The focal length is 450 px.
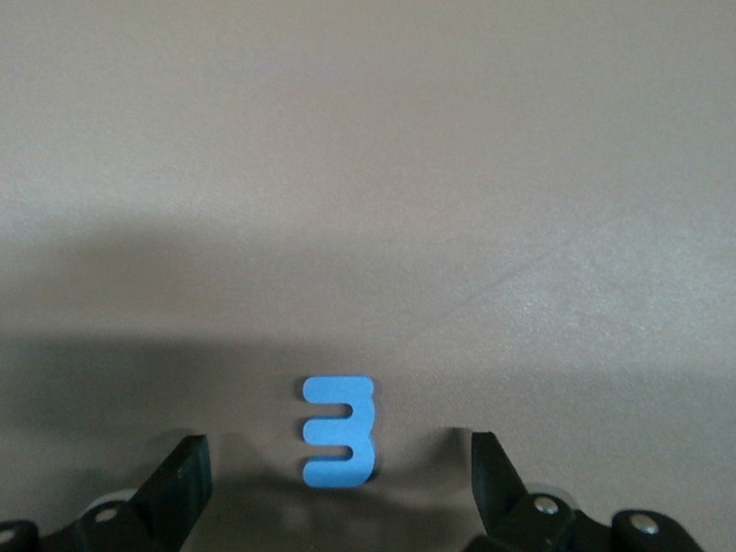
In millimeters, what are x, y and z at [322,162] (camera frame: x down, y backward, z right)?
(-45, -172, -19)

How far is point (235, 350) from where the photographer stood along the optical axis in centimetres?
16.4

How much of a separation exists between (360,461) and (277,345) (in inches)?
1.98

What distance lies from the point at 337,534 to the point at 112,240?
5.43 inches

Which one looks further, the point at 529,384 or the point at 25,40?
the point at 25,40

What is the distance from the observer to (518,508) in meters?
0.10

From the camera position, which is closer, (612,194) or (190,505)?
(190,505)

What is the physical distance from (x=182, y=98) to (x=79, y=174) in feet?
0.17

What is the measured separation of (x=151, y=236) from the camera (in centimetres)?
17.1

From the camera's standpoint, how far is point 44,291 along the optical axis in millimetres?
170

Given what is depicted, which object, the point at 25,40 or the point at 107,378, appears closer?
the point at 107,378

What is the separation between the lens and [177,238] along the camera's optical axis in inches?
6.72

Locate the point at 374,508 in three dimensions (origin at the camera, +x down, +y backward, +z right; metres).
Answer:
(0.081, -0.155, 0.001)

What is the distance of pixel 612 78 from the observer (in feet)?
0.57

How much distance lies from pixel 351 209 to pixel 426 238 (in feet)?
0.10

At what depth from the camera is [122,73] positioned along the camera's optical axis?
18.1cm

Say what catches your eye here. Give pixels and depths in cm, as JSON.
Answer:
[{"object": "small blue letter", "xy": [360, 447], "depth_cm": 15.3}]

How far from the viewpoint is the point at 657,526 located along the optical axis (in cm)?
9.3
